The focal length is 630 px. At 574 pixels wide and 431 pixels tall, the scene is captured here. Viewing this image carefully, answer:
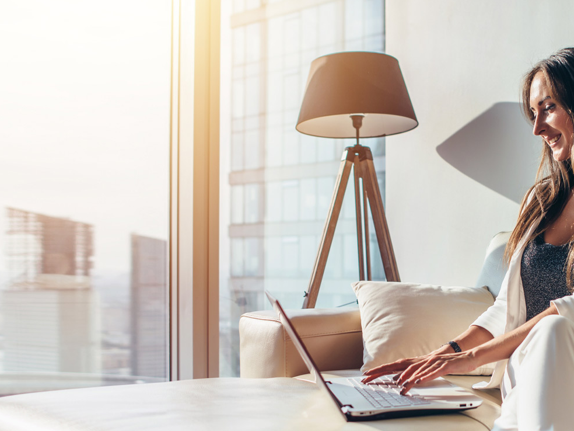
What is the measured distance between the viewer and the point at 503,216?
98.2 inches

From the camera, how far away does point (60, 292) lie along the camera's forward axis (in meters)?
2.42

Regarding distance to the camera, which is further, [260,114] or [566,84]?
[260,114]

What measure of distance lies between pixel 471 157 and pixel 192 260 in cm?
124

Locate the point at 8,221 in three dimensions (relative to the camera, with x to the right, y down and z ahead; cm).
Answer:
(-99, 2, 233)

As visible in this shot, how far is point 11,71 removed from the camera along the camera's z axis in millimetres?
2371

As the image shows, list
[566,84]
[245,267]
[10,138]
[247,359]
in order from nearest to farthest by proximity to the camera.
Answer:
[566,84]
[247,359]
[10,138]
[245,267]

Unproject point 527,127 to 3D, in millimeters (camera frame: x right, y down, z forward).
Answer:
(935, -341, 2408)

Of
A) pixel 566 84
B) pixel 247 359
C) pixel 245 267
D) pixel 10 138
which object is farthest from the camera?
pixel 245 267

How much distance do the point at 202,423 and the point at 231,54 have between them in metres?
2.06

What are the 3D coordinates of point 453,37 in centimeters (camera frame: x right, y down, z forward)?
(73, -78, 276)

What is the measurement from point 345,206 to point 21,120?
1450mm

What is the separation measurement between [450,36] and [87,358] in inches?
79.6

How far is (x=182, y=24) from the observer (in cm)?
272

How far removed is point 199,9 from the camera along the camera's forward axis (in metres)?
2.71

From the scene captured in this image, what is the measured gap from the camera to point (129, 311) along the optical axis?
8.46ft

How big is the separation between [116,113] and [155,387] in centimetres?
148

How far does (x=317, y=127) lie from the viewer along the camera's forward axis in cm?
277

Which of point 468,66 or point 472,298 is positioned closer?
point 472,298

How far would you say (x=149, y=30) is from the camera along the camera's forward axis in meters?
2.69

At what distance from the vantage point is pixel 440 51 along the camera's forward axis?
9.24 ft

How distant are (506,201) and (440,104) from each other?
0.58 meters

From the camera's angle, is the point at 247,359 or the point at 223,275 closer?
the point at 247,359
